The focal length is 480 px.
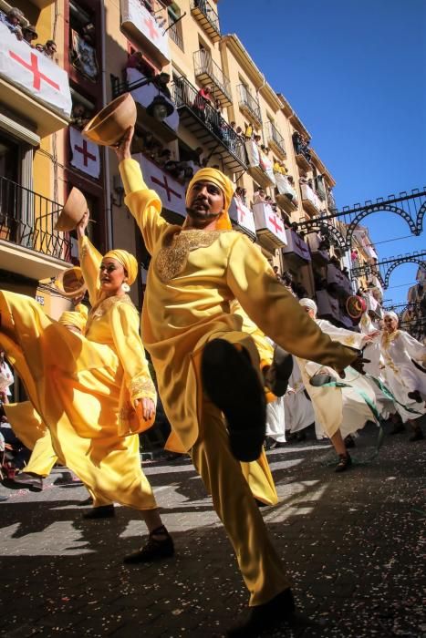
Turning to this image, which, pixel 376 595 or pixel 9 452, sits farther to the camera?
pixel 9 452

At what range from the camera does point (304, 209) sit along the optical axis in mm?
31703

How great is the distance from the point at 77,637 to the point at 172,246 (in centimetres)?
164

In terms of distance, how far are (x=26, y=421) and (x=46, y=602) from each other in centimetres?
208

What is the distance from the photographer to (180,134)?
17.5 meters

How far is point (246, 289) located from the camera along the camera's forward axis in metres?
2.11

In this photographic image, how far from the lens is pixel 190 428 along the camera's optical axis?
6.37ft

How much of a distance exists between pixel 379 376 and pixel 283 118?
26.1 meters

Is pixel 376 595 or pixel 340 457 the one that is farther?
pixel 340 457

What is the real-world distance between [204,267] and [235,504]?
1013mm

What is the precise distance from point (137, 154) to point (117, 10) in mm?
5818

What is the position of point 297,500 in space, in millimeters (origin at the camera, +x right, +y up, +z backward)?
(656, -1407, -3705)

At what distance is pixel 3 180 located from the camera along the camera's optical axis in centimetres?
1040

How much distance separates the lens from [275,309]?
79.8 inches

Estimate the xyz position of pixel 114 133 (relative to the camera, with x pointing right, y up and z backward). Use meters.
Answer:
(-0.63, 1.19, -3.06)

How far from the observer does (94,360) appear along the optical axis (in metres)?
3.15

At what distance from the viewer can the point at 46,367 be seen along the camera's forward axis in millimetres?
2969

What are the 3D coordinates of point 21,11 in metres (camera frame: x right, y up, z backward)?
(-4.58, 7.36, -11.45)

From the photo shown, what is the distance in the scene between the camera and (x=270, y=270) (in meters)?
2.12

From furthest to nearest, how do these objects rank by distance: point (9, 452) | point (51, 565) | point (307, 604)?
point (9, 452)
point (51, 565)
point (307, 604)

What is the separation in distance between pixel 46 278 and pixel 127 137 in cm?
825

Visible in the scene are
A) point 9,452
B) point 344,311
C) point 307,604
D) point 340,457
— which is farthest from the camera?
point 344,311

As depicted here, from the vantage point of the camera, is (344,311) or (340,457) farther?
(344,311)
